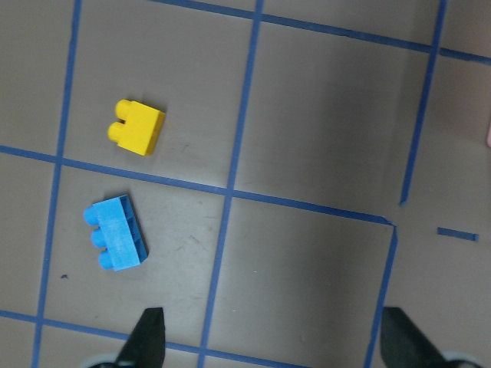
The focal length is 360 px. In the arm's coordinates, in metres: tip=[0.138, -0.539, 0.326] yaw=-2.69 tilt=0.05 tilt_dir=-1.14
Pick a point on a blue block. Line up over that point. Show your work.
Blue block: pixel (116, 234)
Where the gripper would land: (258, 211)
Offset right in the picture ≈ -0.185 m
Offset up in the picture ≈ -0.022 m
Picture right, in the arm's axes = (cos(yaw), sin(yaw)) = (cos(-2.69), sin(-2.69)) = (-0.900, -0.436)
Picture up, in the arm's axes = (-sin(yaw), cos(yaw)) = (0.436, -0.900)
Move = offset right * picture right + offset up * picture up = -0.185 * (-0.900, -0.436) + (-0.022) * (0.436, -0.900) = (0.157, 0.100) m
Target = tip + move = (0.138, -0.539) + (0.157, 0.100) = (0.295, -0.439) m
Length of the move = sqrt(0.157^2 + 0.100^2) = 0.186 m
Lined up before moving (within 0.02 m)? 0.186 >= 0.02, so no
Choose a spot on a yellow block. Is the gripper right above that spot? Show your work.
Yellow block: pixel (135, 136)
Where the gripper would land: (258, 211)
Offset right in the picture ≈ -0.157 m
Offset up in the picture ≈ 0.104 m
Picture right, in the arm's axes = (cos(yaw), sin(yaw)) = (cos(-2.69), sin(-2.69)) = (-0.900, -0.436)
Picture up, in the arm's axes = (-sin(yaw), cos(yaw)) = (0.436, -0.900)
Move = offset right * picture right + offset up * picture up = -0.157 * (-0.900, -0.436) + 0.104 * (0.436, -0.900) = (0.187, -0.025) m
Target = tip + move = (0.138, -0.539) + (0.187, -0.025) = (0.325, -0.564) m
Length of the move = sqrt(0.187^2 + (-0.025)^2) = 0.189 m
Lined up (within 0.02 m)? 0.189 >= 0.02, so no
